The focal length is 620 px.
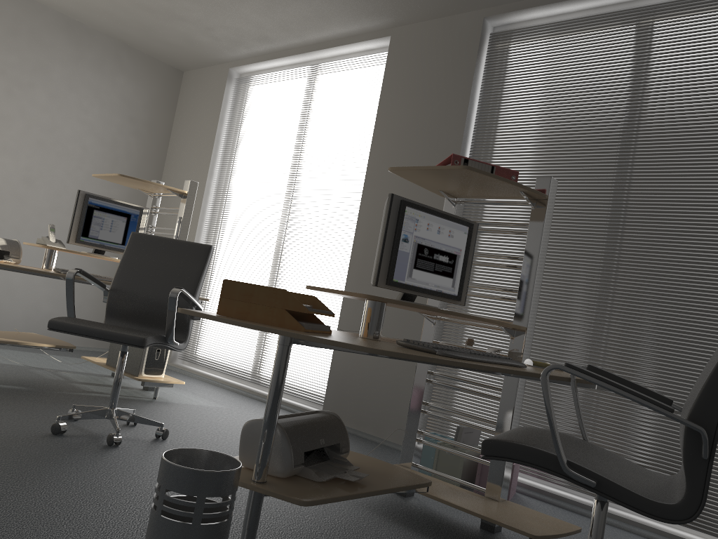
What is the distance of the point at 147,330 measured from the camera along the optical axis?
337cm

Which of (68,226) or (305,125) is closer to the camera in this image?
(305,125)

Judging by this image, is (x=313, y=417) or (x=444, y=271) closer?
(x=313, y=417)

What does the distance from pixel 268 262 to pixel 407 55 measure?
2.09 metres

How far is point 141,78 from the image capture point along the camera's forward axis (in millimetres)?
6207

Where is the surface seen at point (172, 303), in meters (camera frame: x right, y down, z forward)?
(-0.90, 0.16, 3.01)

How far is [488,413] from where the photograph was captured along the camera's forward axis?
376cm

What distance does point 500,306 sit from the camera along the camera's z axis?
151 inches

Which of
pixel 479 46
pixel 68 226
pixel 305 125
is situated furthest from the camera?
pixel 68 226

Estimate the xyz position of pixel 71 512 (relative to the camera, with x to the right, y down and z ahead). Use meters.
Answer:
(-0.95, 0.80, 2.06)

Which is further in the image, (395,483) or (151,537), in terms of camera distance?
(395,483)

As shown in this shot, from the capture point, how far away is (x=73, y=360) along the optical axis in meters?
5.26

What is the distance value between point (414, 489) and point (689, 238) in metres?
2.06

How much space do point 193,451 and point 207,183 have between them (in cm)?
455

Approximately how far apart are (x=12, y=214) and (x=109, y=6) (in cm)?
197

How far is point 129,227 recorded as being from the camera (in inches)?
178

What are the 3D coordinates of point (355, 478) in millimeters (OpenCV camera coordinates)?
(-10, 664, 1971)

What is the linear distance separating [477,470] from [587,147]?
1.95 metres

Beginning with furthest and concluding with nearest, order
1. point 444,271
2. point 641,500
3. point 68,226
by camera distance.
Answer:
1. point 68,226
2. point 444,271
3. point 641,500

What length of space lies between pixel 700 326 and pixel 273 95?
13.2 ft

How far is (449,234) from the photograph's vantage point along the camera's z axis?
2.65m

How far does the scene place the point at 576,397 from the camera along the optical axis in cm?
209

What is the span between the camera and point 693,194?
323 cm
